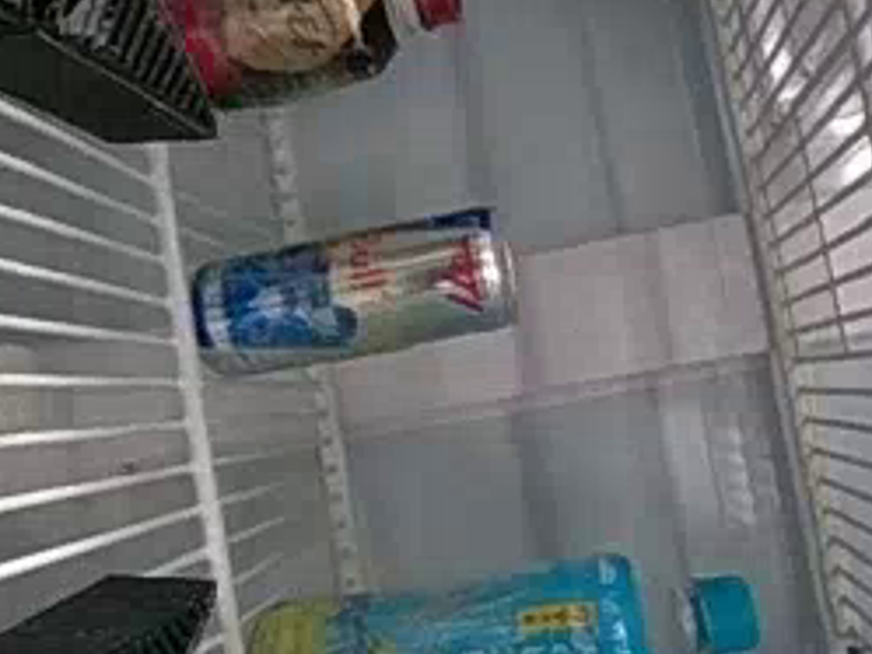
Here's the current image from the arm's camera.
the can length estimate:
13.2cm.
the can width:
4.9cm.
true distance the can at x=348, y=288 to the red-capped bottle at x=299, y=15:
12.4cm.
